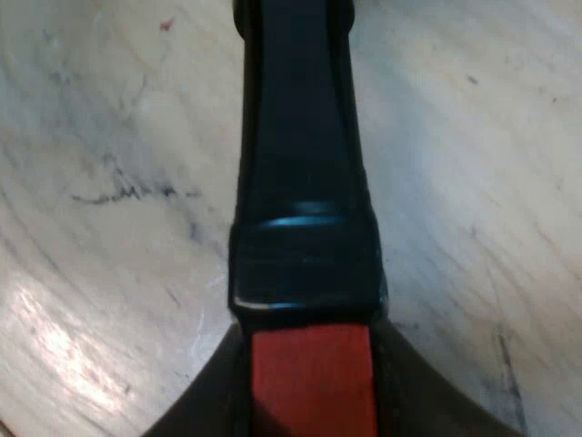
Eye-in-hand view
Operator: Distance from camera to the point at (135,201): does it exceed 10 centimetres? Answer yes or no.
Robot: Yes
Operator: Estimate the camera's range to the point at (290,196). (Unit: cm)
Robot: 9 centimetres
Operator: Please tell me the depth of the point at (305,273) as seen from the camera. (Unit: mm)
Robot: 88 millimetres
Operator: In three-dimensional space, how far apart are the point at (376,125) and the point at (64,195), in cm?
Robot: 10 centimetres
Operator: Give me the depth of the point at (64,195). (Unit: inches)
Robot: 7 inches
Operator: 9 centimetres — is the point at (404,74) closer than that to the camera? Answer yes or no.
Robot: No
